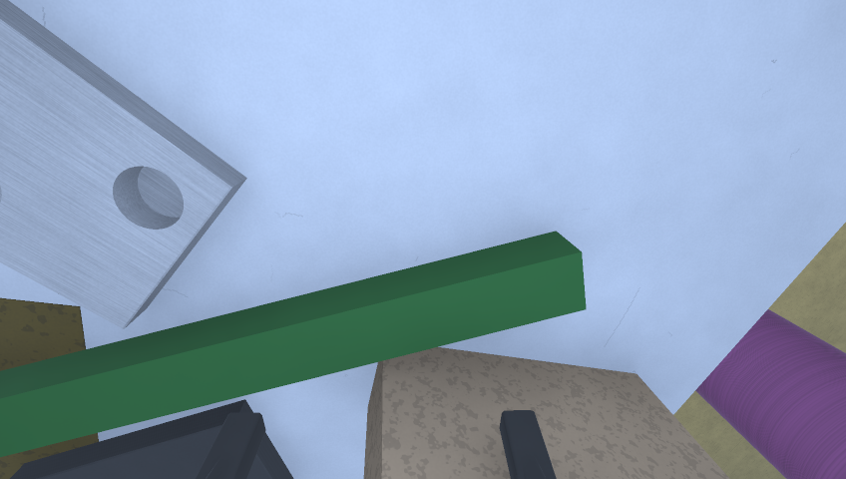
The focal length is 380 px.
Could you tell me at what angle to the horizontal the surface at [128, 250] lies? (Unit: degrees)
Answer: 0 degrees.
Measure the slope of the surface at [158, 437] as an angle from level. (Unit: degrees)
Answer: 90 degrees.
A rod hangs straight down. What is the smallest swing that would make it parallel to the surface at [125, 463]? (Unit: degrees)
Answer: 90 degrees.
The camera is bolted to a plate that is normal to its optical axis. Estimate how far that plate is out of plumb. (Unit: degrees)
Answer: 68 degrees.
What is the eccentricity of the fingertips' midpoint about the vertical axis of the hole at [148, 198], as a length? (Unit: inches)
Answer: 4 inches.
